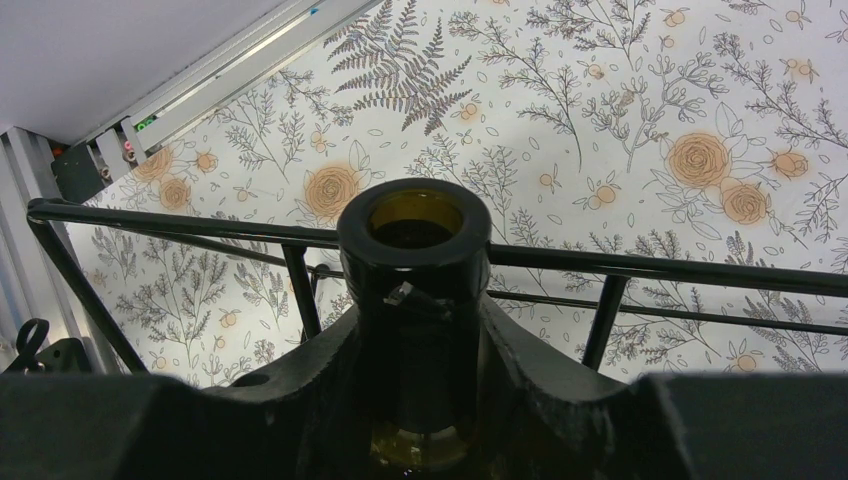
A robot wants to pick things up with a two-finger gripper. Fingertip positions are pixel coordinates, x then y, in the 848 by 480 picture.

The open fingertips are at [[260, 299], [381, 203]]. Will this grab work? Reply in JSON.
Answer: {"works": true}

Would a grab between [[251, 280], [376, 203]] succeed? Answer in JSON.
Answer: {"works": true}

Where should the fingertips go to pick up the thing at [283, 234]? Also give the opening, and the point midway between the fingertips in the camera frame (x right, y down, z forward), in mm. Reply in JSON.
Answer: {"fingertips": [[296, 343], [338, 205]], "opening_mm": 47, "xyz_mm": [-36, 10, 143]}

